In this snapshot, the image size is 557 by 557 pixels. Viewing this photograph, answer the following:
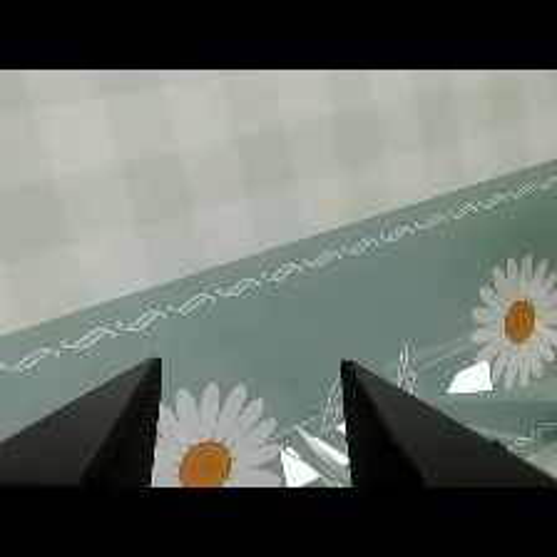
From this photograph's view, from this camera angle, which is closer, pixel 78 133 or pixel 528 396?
pixel 78 133

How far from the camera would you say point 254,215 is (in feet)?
1.286

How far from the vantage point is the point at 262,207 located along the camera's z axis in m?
0.394

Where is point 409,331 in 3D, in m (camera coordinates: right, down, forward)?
(0.115, 0.034, 0.460)

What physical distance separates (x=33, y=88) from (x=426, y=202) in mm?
285

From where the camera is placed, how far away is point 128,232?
0.356 metres

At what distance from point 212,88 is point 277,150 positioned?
5.8cm

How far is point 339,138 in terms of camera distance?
415mm

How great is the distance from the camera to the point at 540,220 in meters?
0.511

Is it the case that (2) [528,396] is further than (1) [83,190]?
Yes

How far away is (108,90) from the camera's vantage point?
34.3 centimetres

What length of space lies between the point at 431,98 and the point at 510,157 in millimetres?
95

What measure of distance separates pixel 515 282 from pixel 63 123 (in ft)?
1.246

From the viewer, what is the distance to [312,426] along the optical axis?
0.428 m

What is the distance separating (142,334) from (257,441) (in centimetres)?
11.3

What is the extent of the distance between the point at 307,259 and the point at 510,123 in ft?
0.713

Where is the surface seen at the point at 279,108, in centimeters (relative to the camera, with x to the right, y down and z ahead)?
(1.3, -11.8, 39.2)

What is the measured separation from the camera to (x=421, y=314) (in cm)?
46.3

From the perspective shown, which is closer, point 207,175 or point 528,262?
point 207,175

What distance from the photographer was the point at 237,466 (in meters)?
0.405

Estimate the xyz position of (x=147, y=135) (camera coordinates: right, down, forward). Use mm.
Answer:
(-66, -91, 355)
